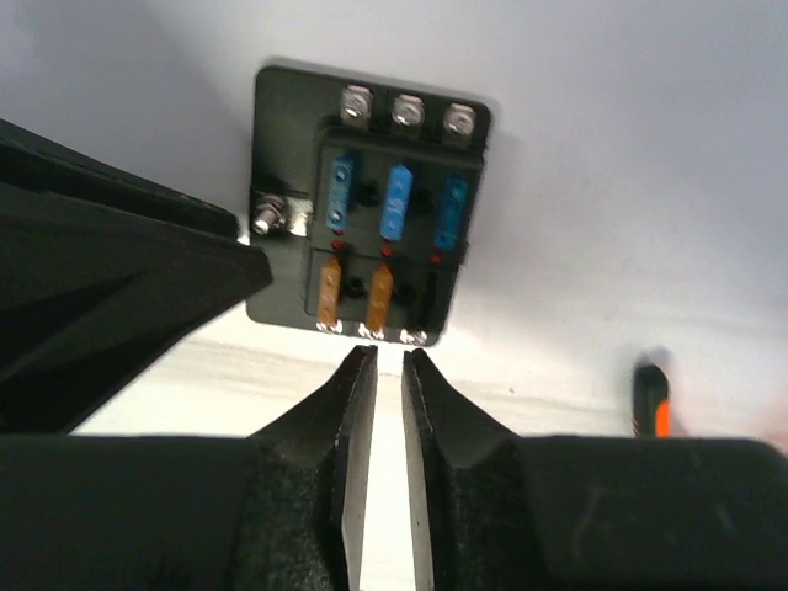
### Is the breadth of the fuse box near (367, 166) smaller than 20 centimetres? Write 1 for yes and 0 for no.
1

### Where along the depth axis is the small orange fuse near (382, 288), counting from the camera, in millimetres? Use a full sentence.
Measured from the camera, the small orange fuse near (382, 288) is 144 millimetres away.

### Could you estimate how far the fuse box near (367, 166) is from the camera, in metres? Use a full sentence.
The range from the camera to the fuse box near (367, 166) is 0.132 metres.

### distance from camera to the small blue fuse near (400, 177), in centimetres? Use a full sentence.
From where the picture was taken, the small blue fuse near (400, 177) is about 12.6 centimetres away.

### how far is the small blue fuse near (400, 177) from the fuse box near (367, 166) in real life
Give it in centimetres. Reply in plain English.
Straight-line distance, the fuse box near (367, 166) to the small blue fuse near (400, 177): 1.2 centimetres.

